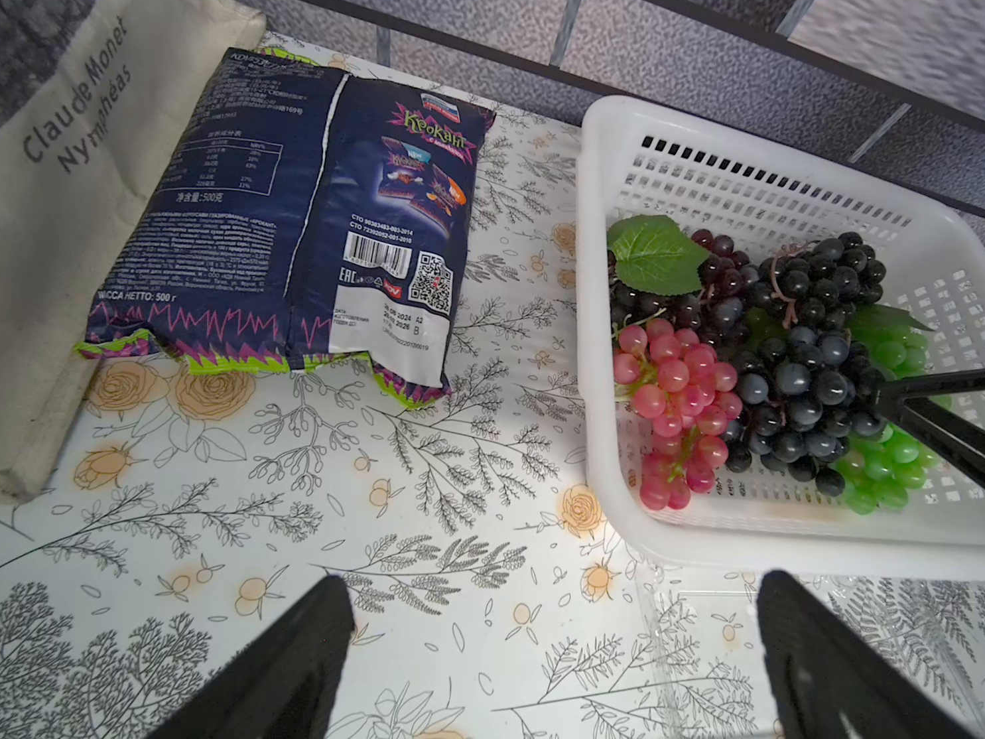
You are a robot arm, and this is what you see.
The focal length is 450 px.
[request] Can you confirm the green leaf at 658,256 lies to the right of the end effector? Return JSON.
[reply] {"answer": true}
[request] distance left right from fingers to the basket at 663,162 in inches? Return JSON. Positive means right.
[reply] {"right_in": 3.2}
[request] How far in the gripper's pointing direction does the basket at 663,162 lie beyond the fingertips in inches? Return JSON.
[reply] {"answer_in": 10.8}
[request] Along the gripper's pointing direction, how far is the fingertip plane from the green leaf at 658,256 in inches? Return JSON.
[reply] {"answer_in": 9.3}
